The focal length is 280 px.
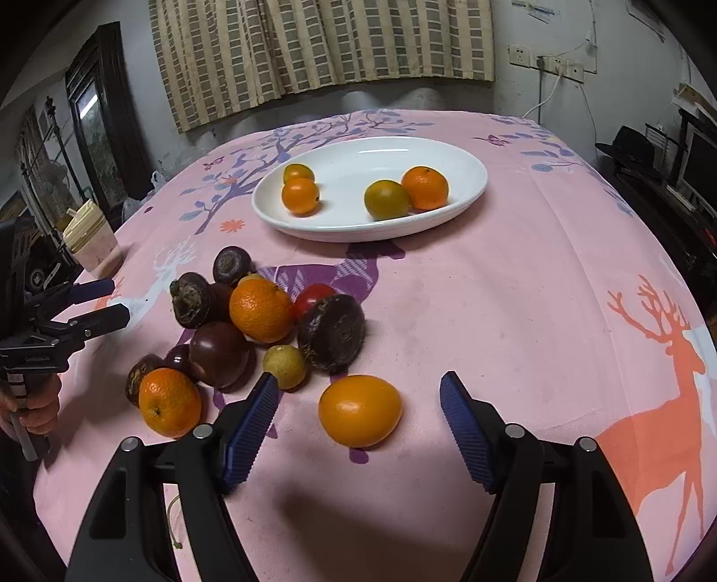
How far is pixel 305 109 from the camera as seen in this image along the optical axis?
3.072 ft

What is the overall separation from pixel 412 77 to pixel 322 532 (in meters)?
1.164

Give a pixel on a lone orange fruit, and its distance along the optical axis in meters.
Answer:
(359, 410), 0.111 meters

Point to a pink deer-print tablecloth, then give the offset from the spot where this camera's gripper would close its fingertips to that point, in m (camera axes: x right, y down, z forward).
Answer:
(515, 313), offset (0.098, -0.031, 0.029)

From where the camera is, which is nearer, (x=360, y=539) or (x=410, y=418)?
(x=360, y=539)

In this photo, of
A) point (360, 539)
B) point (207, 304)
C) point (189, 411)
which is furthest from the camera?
point (207, 304)

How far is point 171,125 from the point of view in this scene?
0.996 metres

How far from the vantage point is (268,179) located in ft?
0.987

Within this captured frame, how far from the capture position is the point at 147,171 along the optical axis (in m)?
1.123

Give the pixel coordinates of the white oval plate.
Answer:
[471,188]

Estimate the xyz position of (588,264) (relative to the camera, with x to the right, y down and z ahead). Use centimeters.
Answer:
(18.8, -3.3, 16.9)

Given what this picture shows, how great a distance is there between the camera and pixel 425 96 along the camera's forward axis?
2.709 feet

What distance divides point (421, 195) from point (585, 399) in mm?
201

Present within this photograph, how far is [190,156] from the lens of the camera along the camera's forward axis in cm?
100.5

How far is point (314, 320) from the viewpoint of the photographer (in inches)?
5.33

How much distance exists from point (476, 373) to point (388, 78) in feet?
3.453

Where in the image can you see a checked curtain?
(323, 45)

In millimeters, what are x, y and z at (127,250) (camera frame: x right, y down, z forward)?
(-397, -93, 338)

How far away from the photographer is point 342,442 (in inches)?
4.56

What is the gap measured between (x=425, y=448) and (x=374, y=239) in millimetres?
152

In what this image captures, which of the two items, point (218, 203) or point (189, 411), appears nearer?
point (189, 411)
